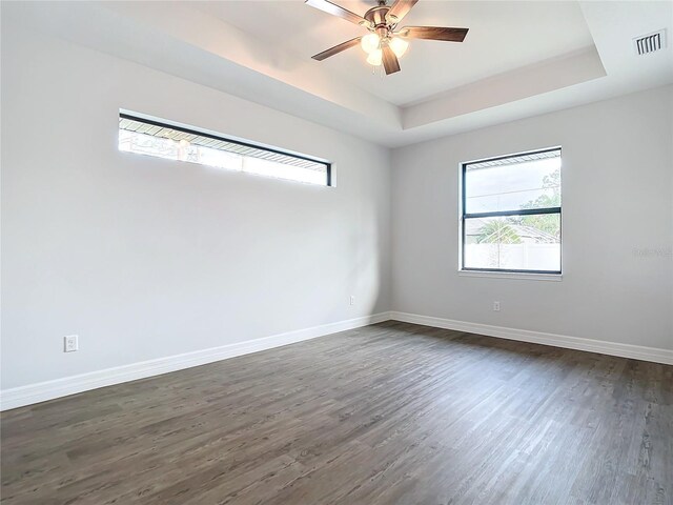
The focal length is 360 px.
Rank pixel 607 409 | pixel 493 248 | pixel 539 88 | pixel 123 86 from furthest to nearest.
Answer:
pixel 493 248
pixel 539 88
pixel 123 86
pixel 607 409

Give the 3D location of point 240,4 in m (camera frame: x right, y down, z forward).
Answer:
(-0.75, -1.93, 2.81)

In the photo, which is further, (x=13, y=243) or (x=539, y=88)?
(x=539, y=88)

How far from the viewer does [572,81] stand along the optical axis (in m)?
3.52

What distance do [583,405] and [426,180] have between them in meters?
3.55

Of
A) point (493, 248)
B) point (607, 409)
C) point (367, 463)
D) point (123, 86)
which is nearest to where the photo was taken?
point (367, 463)

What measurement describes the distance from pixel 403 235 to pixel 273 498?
14.6 feet

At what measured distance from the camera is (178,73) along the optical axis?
3.27m

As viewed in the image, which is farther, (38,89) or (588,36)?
(588,36)

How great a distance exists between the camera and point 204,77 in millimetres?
3346

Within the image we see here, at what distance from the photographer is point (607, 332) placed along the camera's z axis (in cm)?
387

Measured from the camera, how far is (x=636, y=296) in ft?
12.1

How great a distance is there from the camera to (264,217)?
4.06 metres

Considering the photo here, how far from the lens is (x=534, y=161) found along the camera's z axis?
176 inches

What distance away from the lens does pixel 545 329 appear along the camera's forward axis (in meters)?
4.29

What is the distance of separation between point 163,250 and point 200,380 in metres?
1.20

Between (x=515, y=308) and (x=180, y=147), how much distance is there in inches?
167

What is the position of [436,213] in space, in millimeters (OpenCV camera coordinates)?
(1461, -574, 5242)

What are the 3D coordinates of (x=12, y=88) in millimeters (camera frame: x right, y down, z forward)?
(-2296, -1157, 2551)

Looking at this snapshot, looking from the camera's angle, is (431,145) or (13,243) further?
(431,145)

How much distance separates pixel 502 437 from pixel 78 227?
3.34 metres

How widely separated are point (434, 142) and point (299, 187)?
2223 mm

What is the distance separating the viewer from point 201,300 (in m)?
3.53
